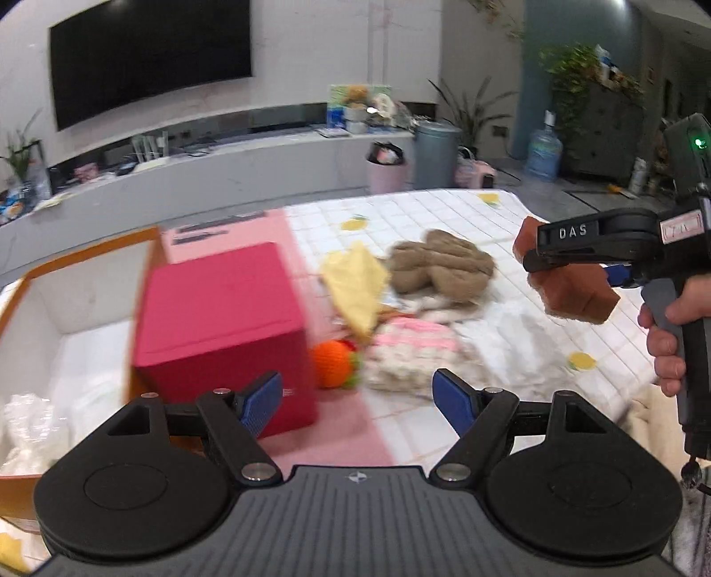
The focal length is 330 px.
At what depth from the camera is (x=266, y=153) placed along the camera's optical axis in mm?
1516

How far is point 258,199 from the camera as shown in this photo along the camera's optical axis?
1.644 m

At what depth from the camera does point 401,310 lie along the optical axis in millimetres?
349

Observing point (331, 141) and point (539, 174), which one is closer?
point (331, 141)

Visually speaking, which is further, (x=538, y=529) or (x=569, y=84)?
(x=569, y=84)

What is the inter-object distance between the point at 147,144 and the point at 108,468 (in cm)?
194.5

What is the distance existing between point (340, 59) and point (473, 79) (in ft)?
3.102

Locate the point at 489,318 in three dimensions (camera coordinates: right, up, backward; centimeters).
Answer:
(15.0, -2.5, -35.5)

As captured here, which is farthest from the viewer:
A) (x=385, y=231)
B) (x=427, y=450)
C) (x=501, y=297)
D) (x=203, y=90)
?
(x=203, y=90)

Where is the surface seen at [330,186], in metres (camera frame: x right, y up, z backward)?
(-0.141, 0.600, -1.733)

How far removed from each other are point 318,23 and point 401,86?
25.62 inches

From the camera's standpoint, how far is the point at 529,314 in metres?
0.369

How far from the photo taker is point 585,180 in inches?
92.09

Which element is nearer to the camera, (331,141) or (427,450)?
(427,450)

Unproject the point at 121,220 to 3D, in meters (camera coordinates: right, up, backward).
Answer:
(-1.251, 0.404, -1.413)

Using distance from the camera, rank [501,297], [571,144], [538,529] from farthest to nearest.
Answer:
[571,144] → [501,297] → [538,529]

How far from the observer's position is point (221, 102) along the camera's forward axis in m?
1.471

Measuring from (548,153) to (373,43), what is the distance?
1.504m

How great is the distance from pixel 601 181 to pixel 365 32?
2500mm

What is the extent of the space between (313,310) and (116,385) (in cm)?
23.1

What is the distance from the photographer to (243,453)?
0.216 feet

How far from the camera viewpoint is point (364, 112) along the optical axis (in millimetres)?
1656

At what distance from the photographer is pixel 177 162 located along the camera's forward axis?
54.39 inches
